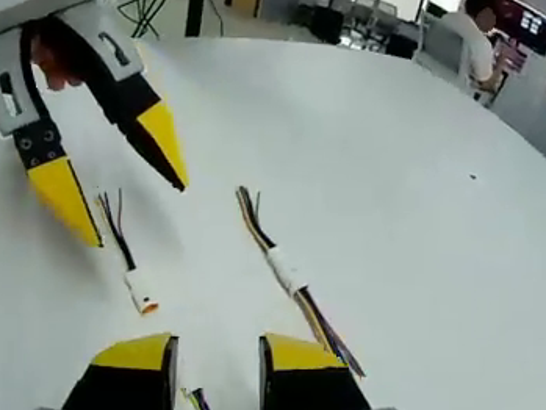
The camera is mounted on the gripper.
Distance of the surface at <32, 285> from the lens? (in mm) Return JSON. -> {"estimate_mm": 148}
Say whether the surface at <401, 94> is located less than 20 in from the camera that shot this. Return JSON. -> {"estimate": false}
